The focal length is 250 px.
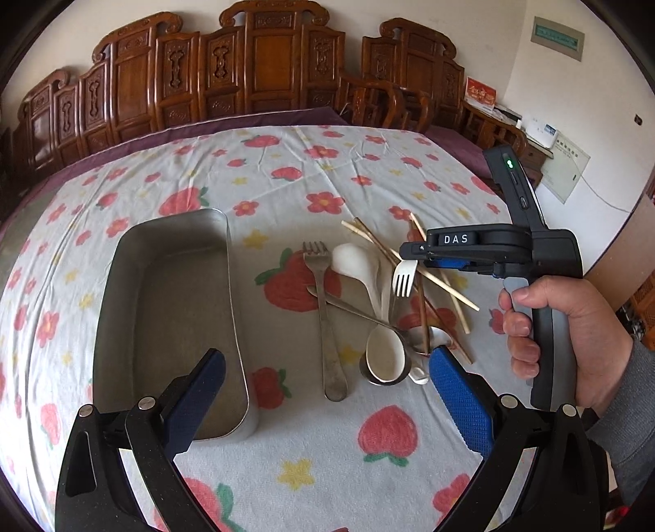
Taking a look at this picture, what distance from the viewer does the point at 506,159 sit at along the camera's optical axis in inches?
5.76

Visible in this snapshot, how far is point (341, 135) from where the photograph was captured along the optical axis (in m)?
0.53

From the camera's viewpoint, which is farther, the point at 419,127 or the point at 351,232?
the point at 419,127

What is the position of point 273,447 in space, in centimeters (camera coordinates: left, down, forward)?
(4.0, 12.5, 15.3)

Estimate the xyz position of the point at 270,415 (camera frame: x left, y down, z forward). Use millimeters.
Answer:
(43, 104, 169)

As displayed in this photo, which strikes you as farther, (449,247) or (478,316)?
(478,316)

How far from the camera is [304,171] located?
39.2 centimetres

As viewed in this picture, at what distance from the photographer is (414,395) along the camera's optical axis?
7.45 inches

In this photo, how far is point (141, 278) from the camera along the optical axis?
219 millimetres

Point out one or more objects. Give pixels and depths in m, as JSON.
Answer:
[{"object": "white spoon", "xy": [356, 262], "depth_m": 0.244}, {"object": "metal tray", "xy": [123, 287], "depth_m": 0.184}, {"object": "bench", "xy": [322, 67], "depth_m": 0.899}, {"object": "metal fork", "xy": [326, 311], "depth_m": 0.232}]

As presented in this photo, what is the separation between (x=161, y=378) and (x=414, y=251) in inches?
10.26

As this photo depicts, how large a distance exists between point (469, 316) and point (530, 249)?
0.13m

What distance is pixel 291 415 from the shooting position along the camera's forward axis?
0.560 ft

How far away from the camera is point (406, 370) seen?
183 mm

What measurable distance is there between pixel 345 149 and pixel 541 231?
438mm

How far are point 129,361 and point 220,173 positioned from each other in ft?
1.07

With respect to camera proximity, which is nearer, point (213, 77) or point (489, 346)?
point (489, 346)

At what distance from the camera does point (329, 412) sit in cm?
17.6
